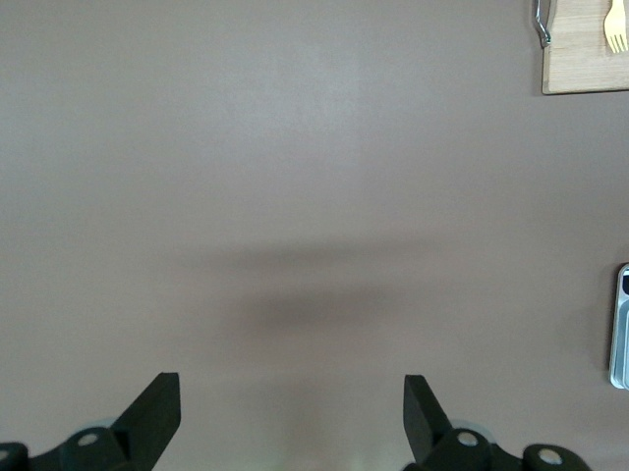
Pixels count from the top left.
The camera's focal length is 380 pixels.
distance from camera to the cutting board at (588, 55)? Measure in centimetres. 50.9 cm
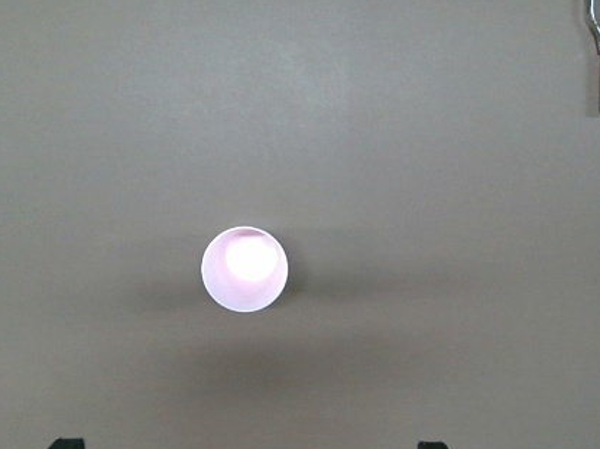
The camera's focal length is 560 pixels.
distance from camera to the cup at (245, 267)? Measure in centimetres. 53.2 cm
